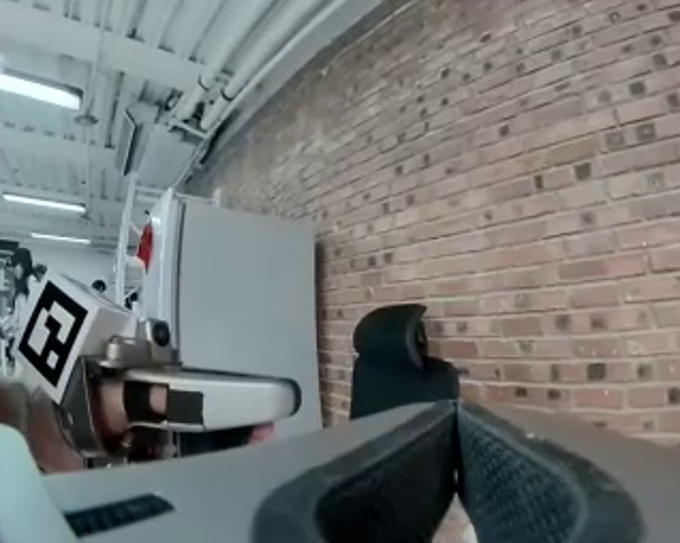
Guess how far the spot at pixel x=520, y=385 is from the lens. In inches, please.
26.9 inches
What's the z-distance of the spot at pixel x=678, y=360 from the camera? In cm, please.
39.6 centimeters
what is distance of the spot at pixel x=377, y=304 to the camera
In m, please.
1.097 meters
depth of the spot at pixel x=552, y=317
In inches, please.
24.6 inches
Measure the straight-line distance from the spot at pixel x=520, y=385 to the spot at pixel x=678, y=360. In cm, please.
37.4 centimeters
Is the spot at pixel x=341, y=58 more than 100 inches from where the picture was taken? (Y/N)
N
